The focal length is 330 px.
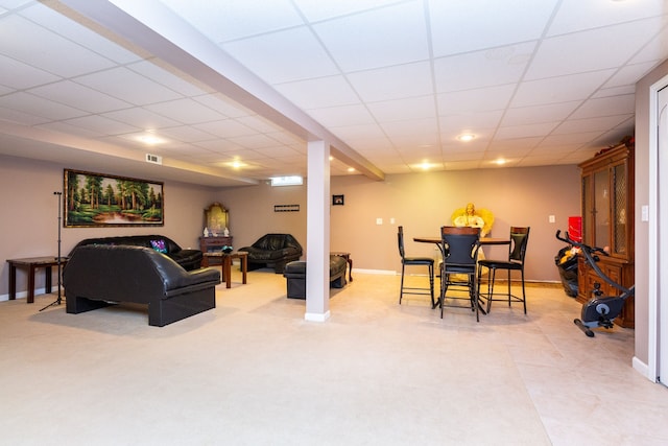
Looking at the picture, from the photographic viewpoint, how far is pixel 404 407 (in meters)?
2.05

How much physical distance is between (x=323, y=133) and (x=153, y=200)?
5149 millimetres

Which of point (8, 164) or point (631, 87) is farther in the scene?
point (8, 164)

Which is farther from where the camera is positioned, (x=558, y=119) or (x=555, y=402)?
(x=558, y=119)

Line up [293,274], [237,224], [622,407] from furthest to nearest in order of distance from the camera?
1. [237,224]
2. [293,274]
3. [622,407]

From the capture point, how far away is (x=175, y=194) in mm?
7836

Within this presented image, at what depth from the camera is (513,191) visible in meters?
6.58

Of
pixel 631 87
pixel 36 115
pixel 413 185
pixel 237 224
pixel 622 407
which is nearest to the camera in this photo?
pixel 622 407

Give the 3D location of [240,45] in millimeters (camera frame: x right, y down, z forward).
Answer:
(-601, -1142, 2127)

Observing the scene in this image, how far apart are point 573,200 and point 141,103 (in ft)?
23.4

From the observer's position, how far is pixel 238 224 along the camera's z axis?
8961 mm

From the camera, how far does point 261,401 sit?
2.12m

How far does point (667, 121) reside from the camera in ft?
7.45

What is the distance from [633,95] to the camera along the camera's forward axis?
2.96 meters

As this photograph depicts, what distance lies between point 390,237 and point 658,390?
17.4 ft

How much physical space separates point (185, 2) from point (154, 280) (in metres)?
2.84

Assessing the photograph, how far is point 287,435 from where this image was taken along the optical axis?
1.79 m

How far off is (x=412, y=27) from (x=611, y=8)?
103cm

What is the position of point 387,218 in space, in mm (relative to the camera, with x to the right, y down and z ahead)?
(1214, -94, 7461)

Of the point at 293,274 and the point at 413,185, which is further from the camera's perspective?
the point at 413,185

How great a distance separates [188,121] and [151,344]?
2371 mm

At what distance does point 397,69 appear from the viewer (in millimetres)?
2477

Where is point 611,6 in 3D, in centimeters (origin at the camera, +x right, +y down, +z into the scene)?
(146, -114, 174)
